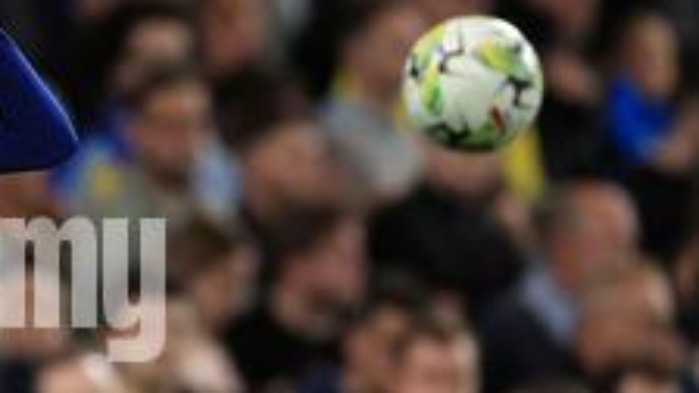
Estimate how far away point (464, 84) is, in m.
7.258
